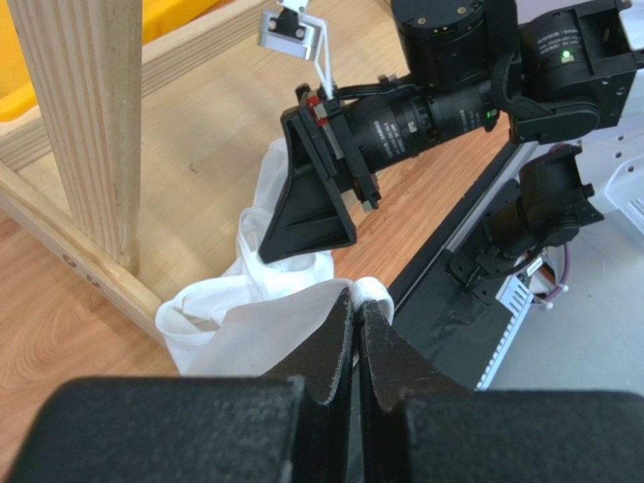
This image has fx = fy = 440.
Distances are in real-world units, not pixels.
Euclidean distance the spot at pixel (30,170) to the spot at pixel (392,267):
0.343 m
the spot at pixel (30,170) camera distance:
0.378 m
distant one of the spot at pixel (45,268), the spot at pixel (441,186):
the spot at pixel (441,186)
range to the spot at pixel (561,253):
0.573 m
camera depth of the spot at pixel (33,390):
0.327 m
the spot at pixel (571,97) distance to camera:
0.264 m
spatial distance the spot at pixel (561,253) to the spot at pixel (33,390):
0.597 m
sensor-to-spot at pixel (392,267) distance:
0.477 m
